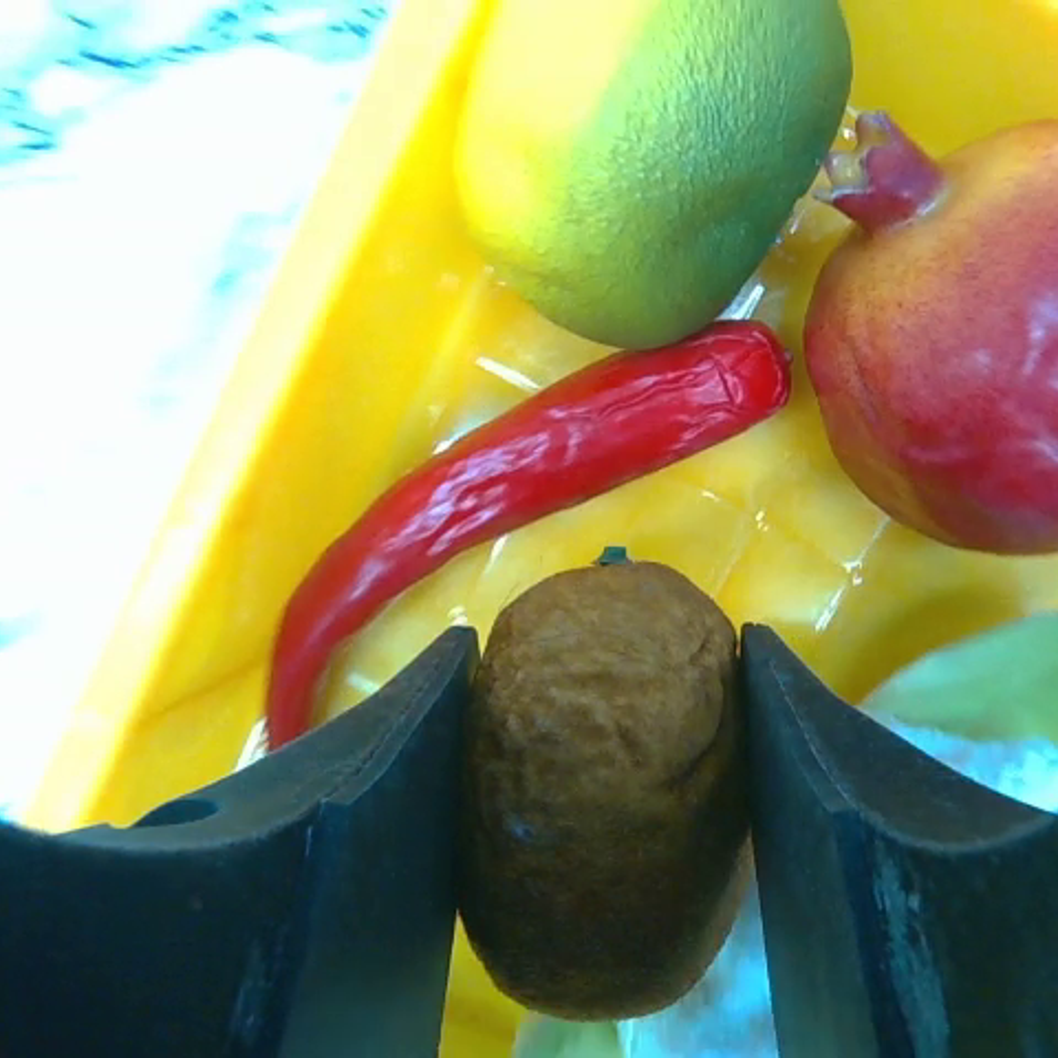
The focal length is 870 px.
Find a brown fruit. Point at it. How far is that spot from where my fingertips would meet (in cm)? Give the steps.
Where the fingertips would meet: at (614, 648), depth ≈ 14.9 cm
Brown fruit: at (600, 814), depth ≈ 11.0 cm
Forward = object depth - fingertip depth = 11.0 - 14.9 = -3.9 cm
Right of the fingertips ≈ 0.0 cm
Down from the fingertips ≈ 1.6 cm
Distance = √(forward² + right² + down²) = √((-3.9)² + 0.0² + 1.6²) = 4.2 cm
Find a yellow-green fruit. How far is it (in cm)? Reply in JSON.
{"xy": [655, 133], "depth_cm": 12.4}
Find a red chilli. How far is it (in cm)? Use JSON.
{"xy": [519, 474], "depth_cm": 17.3}
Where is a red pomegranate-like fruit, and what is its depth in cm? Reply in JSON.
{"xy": [1030, 333], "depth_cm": 12.5}
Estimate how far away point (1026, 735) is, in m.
0.164
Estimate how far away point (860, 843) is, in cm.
6.5
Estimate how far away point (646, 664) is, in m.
0.118
